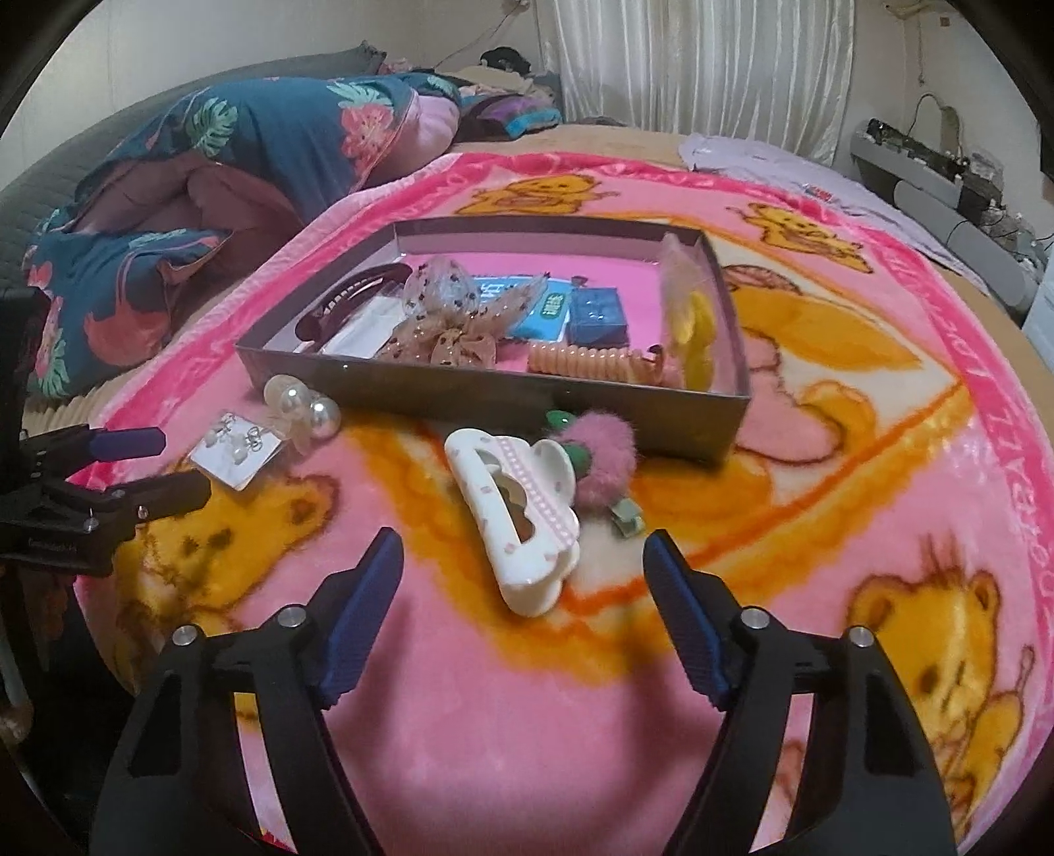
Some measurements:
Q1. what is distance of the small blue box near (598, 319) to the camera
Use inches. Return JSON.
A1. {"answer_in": 8.4}

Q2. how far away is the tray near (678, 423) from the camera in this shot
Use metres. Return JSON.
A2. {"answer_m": 0.164}

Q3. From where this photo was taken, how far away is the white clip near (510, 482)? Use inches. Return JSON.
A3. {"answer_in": 5.8}

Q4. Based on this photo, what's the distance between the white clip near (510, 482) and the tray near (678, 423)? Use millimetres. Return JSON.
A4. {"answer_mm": 76}

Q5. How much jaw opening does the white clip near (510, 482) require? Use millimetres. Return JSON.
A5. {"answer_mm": 35}

